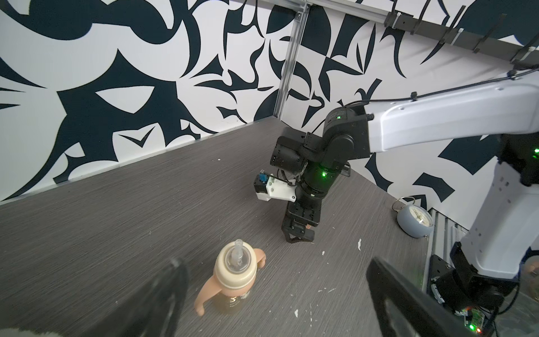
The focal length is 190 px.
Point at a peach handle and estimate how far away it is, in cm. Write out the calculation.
Pixel: (212, 288)
Edges: (195, 310), (217, 281)
Span in pixels = sqrt((217 - 195)^2 + (310 - 281)^2) = 36 px
True span ≈ 4.9 cm
Depth = focal length * true span / span in pixels = 190 * 4.9 / 36 = 25.9 cm
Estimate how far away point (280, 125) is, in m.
0.870
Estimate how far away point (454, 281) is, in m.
0.393
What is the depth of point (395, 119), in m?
0.242
